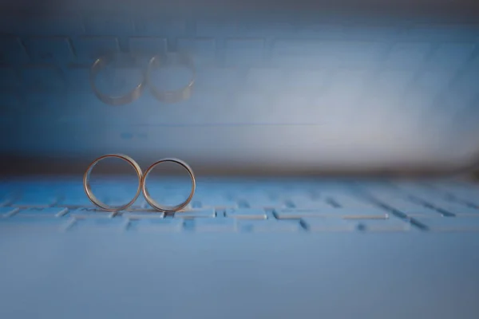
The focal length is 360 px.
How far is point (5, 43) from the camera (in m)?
0.15
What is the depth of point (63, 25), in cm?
15.0
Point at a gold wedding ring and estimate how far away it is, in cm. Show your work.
Pixel: (91, 193)
Opposite edges: (88, 197), (138, 165)
Size in the image = √((138 − 88)² + (197 − 165)²) = 59 px
Real size ≈ 2.1 cm
Distance = focal length × real size / size in the image = 360 × 2.1 / 59 = 12.8 cm
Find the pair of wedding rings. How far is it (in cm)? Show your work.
Pixel: (140, 185)
Opposite edges: (83, 182), (195, 187)
Size in the image = √((195 − 83)² + (187 − 182)²) = 112 px
Real size ≈ 4.0 cm
Distance = focal length × real size / size in the image = 360 × 4.0 / 112 = 12.9 cm
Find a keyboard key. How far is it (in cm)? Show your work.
Pixel: (333, 214)
Opposite edges: (275, 213), (388, 214)
Size in the image = √((388 − 275)² + (214 − 213)²) = 113 px
Real size ≈ 4.0 cm
Distance = focal length × real size / size in the image = 360 × 4.0 / 113 = 12.7 cm
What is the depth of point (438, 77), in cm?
16.7
